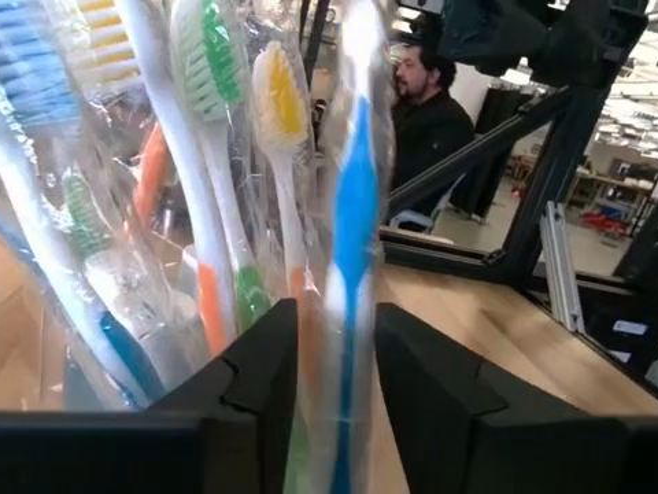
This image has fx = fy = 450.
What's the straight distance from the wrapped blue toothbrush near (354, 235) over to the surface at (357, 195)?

0.008 m

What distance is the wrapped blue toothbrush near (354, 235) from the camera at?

0.095 m

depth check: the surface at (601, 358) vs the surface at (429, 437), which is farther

the surface at (601, 358)

